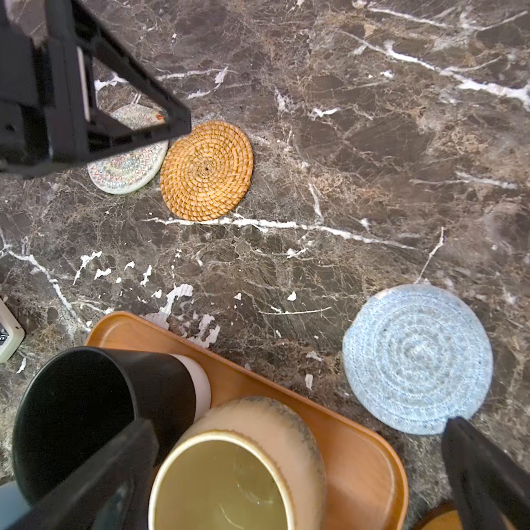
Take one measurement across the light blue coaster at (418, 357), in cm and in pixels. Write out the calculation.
Physical size ≈ 10.8 cm
Edge pixels: (354, 392), (482, 325)
Size in the image = √((482 − 354)² + (392 − 325)²) = 144 px
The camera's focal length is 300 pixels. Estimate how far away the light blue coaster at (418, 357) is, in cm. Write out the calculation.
Distance from the camera = focal length × physical size ÷ size in the image = 300 × 10.8 ÷ 144 = 22.5 cm
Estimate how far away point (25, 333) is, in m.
0.33
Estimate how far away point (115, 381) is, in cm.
23.8
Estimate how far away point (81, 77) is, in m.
0.13
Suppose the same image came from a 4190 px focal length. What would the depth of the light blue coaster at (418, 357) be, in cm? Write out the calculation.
Distance from the camera = focal length × physical size ÷ size in the image = 4190 × 10.8 ÷ 144 = 314.2 cm
